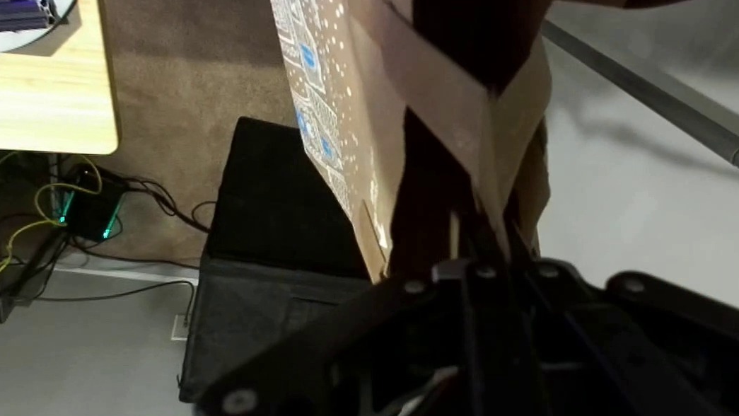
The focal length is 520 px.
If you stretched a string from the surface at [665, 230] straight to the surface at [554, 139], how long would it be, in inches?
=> 16.0
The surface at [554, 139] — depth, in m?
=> 1.156
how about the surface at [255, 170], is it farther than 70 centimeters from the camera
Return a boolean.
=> true
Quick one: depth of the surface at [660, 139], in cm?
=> 83.6
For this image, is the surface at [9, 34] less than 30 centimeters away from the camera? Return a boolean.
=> false
